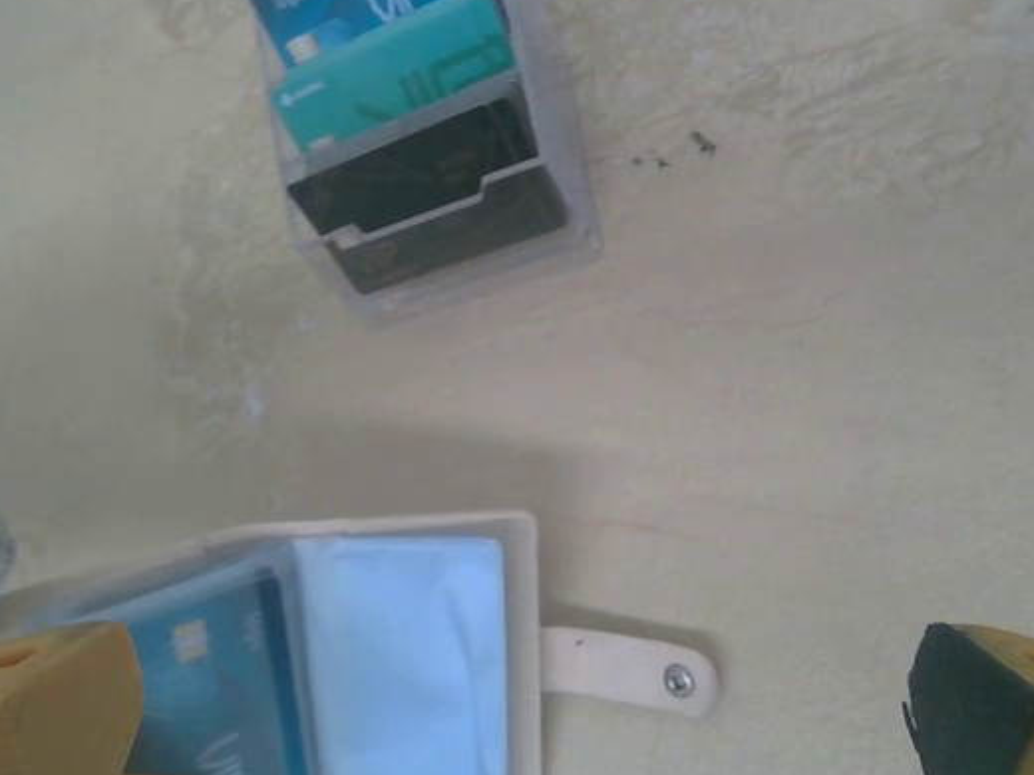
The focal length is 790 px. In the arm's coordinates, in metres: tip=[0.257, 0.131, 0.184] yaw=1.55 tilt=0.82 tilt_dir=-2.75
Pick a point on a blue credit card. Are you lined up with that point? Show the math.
Blue credit card: pixel (448, 46)
Where the gripper would land if lowered vertically: (747, 620)
Gap right in the picture ≈ -0.080 m
Gap up in the picture ≈ 0.193 m
Picture right, in the arm's axes = (cos(yaw), sin(yaw)) = (cos(1.55), sin(1.55)) = (0.021, 1.000)
Picture up, in the arm's axes = (-sin(yaw), cos(yaw)) = (-1.000, 0.021)
Move = gap right * picture right + gap up * picture up = -0.080 * (0.021, 1.000) + 0.193 * (-1.000, 0.021) = (-0.195, -0.076) m
Target = tip + move = (0.257, 0.131) + (-0.195, -0.076) = (0.062, 0.055) m
Distance to move = sqrt((-0.195)^2 + (-0.076)^2) = 0.209 m
Lined up (within 0.02 m)? 0.209 >= 0.02, so no
